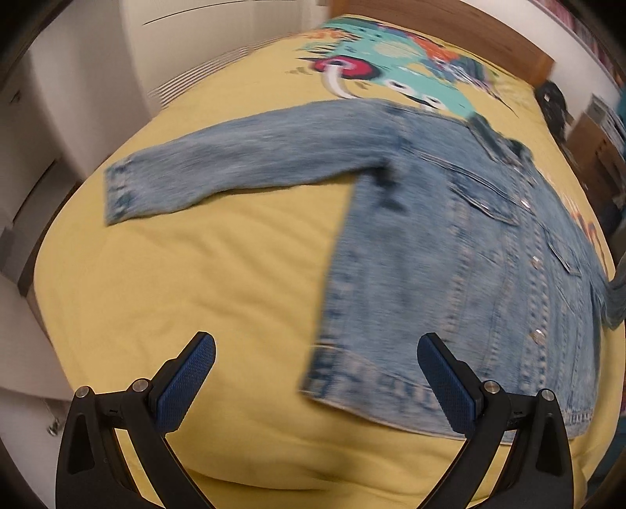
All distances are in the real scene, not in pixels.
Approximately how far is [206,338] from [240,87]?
1.540 feet

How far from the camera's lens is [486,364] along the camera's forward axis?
0.163m

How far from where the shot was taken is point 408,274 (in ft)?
0.663

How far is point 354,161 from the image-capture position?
243mm

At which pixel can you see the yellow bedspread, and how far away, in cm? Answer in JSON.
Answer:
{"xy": [188, 266], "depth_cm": 20.7}

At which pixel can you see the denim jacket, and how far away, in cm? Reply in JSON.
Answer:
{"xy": [450, 249], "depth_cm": 21.3}

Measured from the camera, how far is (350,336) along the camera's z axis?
172 millimetres

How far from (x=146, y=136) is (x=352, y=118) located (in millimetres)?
345

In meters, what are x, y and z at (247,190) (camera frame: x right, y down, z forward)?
(-0.072, -0.077, 0.243)

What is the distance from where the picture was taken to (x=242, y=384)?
0.543 ft

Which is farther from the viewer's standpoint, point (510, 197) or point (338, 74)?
point (338, 74)

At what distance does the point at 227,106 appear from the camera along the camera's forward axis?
32.8 centimetres

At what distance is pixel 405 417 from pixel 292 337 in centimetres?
11.4

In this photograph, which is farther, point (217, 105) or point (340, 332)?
point (217, 105)

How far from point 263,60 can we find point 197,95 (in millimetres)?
226

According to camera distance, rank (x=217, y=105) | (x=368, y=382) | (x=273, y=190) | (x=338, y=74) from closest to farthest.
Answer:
(x=368, y=382), (x=273, y=190), (x=217, y=105), (x=338, y=74)

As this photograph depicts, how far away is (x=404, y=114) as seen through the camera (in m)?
0.321

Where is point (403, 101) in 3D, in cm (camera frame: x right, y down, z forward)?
(17.4, -31.2, 36.6)

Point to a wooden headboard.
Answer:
(462,27)

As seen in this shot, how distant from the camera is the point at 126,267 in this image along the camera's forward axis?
204 mm
